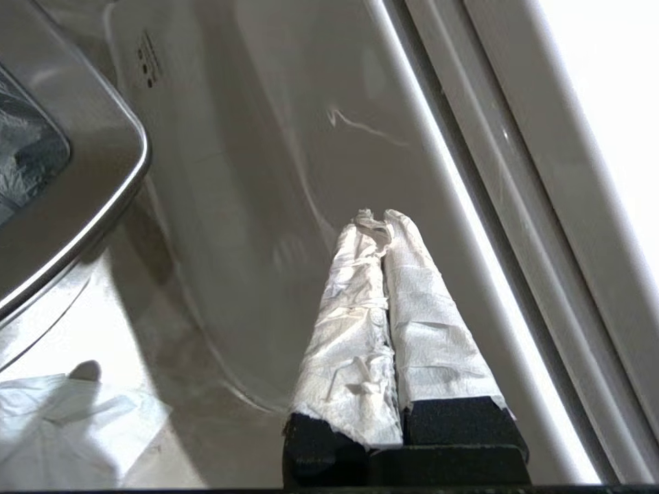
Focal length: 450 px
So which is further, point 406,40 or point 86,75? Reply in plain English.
Point 86,75, I'd say.
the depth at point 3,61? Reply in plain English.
Roughly 20.5 cm.
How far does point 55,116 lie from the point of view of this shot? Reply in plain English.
Roughly 21.1 cm.
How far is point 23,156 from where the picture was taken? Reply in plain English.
Roughly 21.2 cm.
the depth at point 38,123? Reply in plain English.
Close to 21.1 cm.
